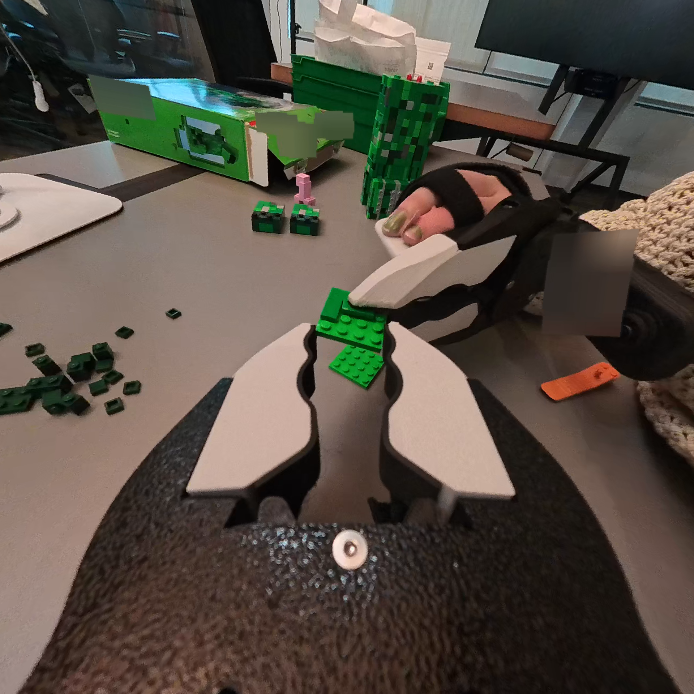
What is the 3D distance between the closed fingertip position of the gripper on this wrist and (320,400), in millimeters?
70

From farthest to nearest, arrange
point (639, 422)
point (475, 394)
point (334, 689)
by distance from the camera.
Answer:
1. point (639, 422)
2. point (475, 394)
3. point (334, 689)

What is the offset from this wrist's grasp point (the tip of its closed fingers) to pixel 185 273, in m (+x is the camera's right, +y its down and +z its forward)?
(-0.150, -0.058, 0.124)

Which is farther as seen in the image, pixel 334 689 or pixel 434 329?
pixel 434 329

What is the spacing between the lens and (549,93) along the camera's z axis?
216.5 centimetres

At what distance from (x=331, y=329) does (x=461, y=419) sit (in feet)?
0.243

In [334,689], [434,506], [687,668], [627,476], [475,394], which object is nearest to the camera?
[334,689]

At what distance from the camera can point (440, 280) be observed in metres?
0.146

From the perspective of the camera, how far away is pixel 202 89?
1.572 ft

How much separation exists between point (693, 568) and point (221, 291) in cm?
35.4

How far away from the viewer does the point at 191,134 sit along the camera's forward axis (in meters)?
0.413

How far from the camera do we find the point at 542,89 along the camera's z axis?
2961mm

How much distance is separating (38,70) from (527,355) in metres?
3.691

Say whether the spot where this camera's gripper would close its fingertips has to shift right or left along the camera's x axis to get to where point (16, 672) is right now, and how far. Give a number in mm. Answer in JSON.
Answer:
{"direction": "left", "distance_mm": 116}

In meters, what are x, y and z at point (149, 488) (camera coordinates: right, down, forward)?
(-0.042, 0.030, 0.062)

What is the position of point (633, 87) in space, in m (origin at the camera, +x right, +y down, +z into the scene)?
(2.412, -2.184, 2.452)

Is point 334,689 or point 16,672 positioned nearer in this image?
point 334,689

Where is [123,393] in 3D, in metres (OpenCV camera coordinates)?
(-0.136, 0.029, 0.178)

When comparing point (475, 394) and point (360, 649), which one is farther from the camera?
point (475, 394)

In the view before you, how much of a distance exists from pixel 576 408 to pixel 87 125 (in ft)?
12.517

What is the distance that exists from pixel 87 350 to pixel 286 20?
15.567 ft

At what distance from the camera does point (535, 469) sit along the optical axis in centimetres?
6.7

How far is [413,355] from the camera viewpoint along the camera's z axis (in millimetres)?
105

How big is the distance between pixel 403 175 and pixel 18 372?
41.9cm

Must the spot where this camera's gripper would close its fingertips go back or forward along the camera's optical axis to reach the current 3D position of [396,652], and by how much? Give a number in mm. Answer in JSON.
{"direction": "back", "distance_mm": 104}

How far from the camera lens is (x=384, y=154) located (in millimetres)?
361

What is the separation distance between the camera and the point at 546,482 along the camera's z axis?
0.064m
